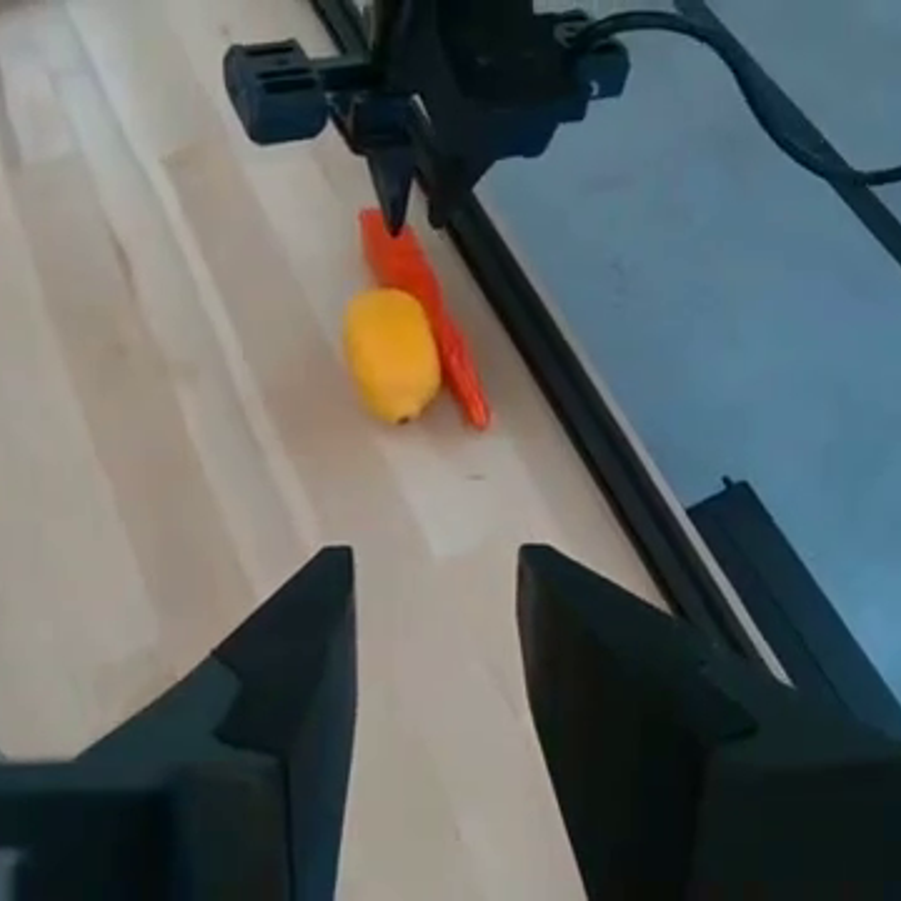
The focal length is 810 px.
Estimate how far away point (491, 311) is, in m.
0.487
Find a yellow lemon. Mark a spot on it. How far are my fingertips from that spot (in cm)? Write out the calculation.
Where the fingertips would meet: at (438, 585), depth ≈ 10.9 cm
Yellow lemon: at (394, 361), depth ≈ 42.4 cm
Ahead = object depth − fingertip depth = 42.4 − 10.9 = 31.5 cm
Right of the fingertips ≈ 0.7 cm
Down from the fingertips ≈ -6.3 cm
Distance = √(ahead² + right² + down²) = √(31.5² + 0.7² + (-6.3)²) = 32.1 cm
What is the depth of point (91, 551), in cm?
41.4
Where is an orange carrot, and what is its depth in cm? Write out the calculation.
Location: (394, 254)
Edge pixels: (370, 211), (487, 426)
Size in the image = √((487 − 370)² + (426 − 211)²) = 245 px
Real size ≈ 14.4 cm
Depth = focal length × real size ÷ size in the image = 810 × 14.4 ÷ 245 = 47.6 cm
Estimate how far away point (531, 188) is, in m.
1.588
